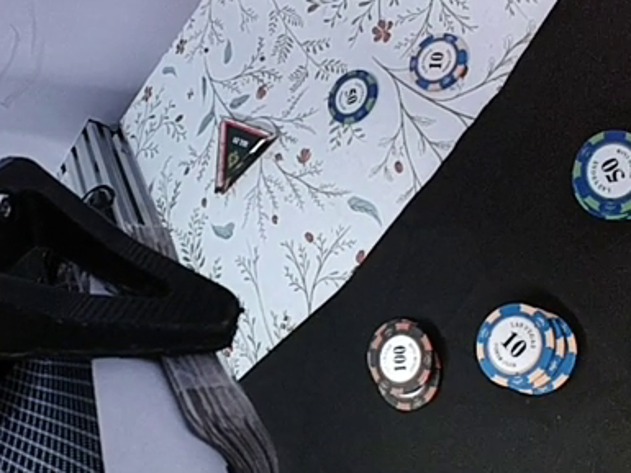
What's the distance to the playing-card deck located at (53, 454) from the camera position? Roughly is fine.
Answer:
Measured from the camera, the playing-card deck located at (53, 454) is 10 cm away.
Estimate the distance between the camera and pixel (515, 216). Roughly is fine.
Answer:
From the look of it, pixel (515, 216) is 28 cm from the camera.
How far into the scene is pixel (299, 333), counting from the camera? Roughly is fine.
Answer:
The camera depth at pixel (299, 333) is 35 cm.
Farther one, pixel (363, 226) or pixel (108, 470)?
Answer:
In this photo, of pixel (363, 226) and pixel (108, 470), the more distant one is pixel (363, 226).
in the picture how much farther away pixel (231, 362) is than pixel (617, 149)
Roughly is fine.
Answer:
The depth offset of pixel (231, 362) relative to pixel (617, 149) is 16 cm.
